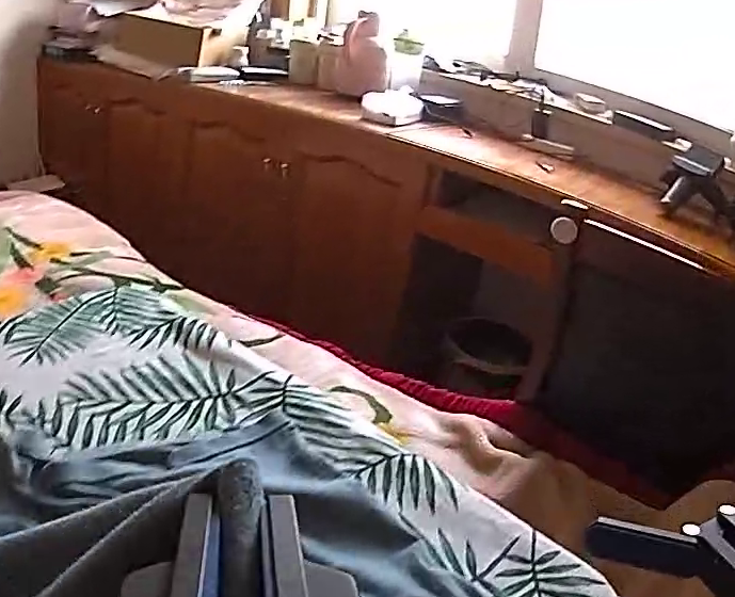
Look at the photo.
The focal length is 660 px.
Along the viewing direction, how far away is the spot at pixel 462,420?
0.8m
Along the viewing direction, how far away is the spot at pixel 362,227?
1.4m
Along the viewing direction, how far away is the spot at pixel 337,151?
1.4m
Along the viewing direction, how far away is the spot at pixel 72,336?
0.4m
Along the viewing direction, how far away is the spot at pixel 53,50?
1.8m
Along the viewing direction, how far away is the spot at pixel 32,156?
1.9m
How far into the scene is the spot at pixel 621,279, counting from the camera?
0.7m
